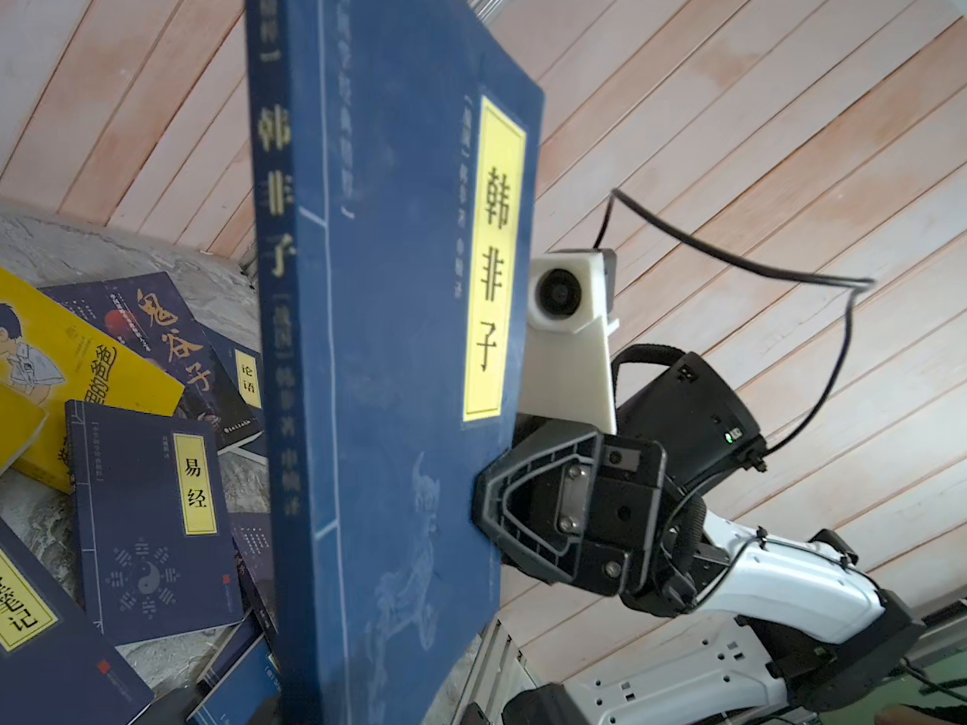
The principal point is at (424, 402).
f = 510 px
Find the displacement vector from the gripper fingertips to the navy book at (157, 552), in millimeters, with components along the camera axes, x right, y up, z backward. (-207, -50, -315)
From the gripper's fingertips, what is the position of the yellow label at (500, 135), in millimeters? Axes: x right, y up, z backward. (25, 128, -53)
